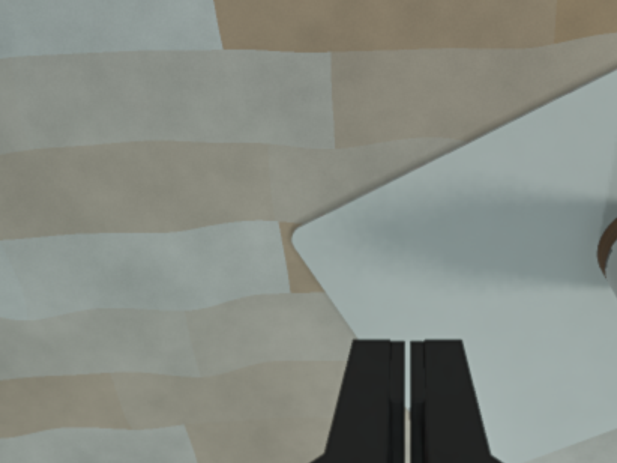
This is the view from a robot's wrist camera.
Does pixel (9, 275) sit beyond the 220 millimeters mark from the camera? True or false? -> true
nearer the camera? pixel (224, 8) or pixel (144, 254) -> pixel (224, 8)
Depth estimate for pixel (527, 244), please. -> 311 millimeters
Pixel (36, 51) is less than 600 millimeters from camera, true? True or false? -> true
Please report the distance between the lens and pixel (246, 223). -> 330 millimeters
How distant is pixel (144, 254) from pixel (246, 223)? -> 60 millimeters
